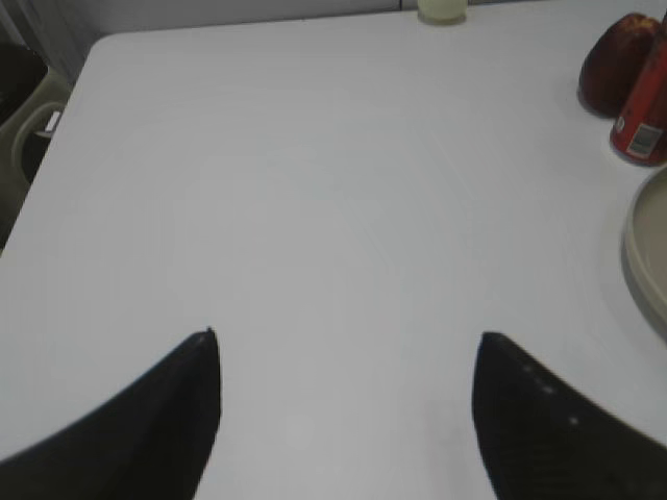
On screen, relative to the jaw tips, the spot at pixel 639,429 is lower.
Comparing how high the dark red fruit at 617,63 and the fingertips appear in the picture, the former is higher.
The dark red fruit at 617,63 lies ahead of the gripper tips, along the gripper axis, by 37.1 cm.
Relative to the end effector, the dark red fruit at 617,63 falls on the right.
